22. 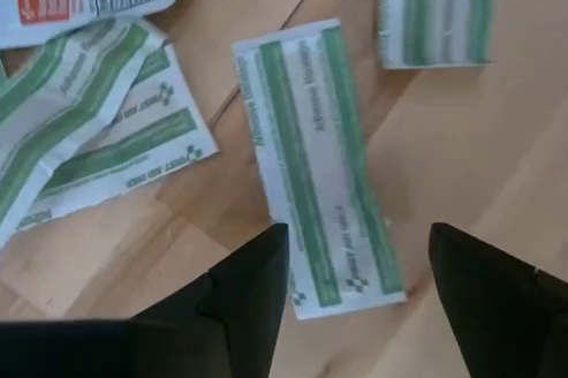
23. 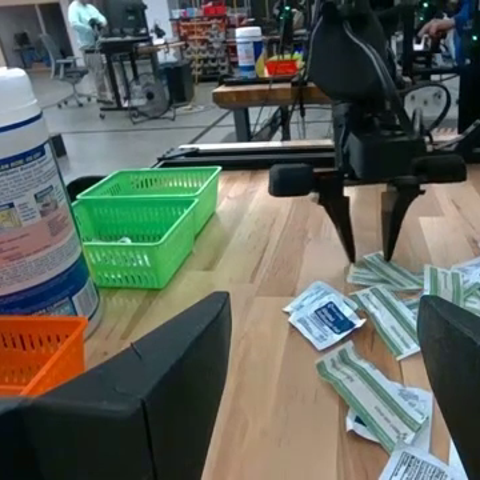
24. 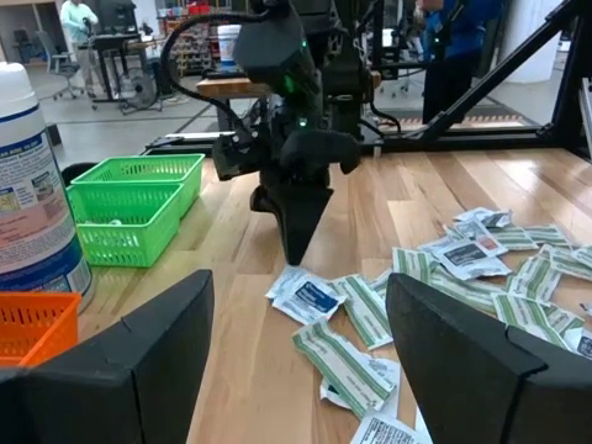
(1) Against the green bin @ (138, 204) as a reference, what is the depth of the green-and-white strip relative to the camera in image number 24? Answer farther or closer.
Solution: closer
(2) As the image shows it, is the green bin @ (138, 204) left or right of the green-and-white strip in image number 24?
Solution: left
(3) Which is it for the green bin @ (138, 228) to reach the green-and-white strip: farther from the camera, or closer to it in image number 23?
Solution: closer
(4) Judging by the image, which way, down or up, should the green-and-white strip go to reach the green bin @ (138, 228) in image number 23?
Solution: up
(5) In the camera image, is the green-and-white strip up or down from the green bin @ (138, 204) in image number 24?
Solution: down
